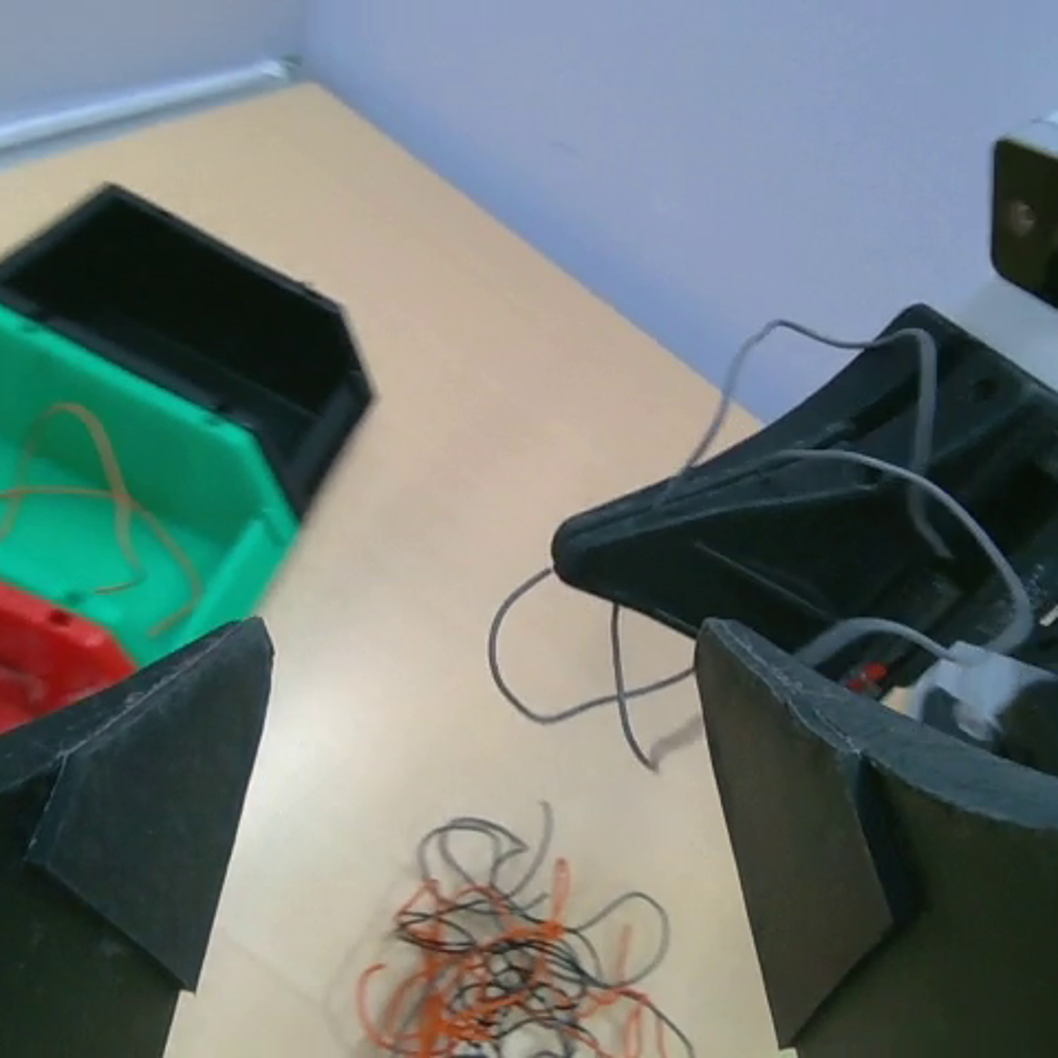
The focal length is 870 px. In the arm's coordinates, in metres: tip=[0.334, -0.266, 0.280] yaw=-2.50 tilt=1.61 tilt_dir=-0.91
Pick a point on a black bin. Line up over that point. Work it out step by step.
Black bin: at (120, 276)
Where the gripper would land: (220, 1001)
Offset right in the picture ≈ -0.144 m
Offset up in the picture ≈ 0.351 m
Picture right, in the arm's axes = (cos(yaw), sin(yaw)) = (cos(-2.50), sin(-2.50)) = (-0.801, -0.598)
Picture up, in the arm's axes = (-sin(yaw), cos(yaw)) = (0.598, -0.801)
Move = offset right × picture right + offset up × picture up = -0.144 × (-0.801, -0.598) + 0.351 × (0.598, -0.801) = (0.325, -0.195) m
New position = tip + move = (0.334, -0.266) + (0.325, -0.195) = (0.659, -0.461) m
Distance to move = √(0.325² + (-0.195)²) = 0.379 m
Lined up before the move (within 0.02 m)? 0.379 ≥ 0.02, so no
